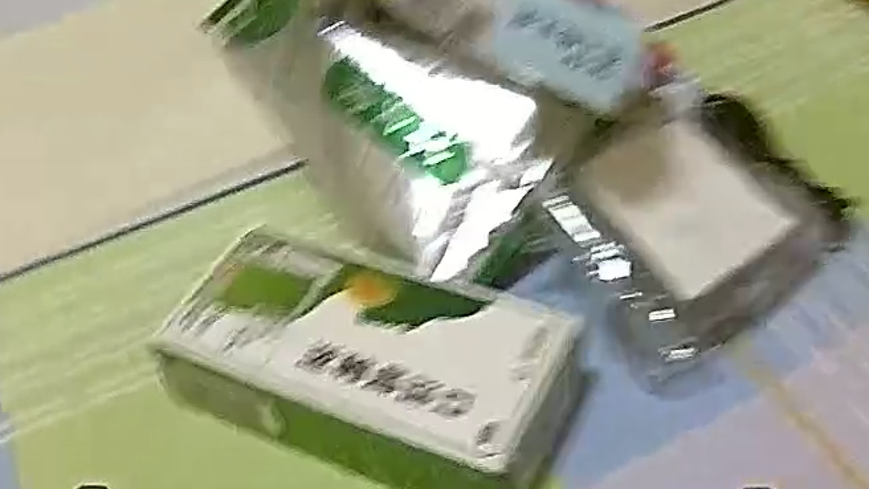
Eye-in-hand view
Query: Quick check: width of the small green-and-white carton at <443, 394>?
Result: 5.9cm
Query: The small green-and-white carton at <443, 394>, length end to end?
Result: 11.6cm
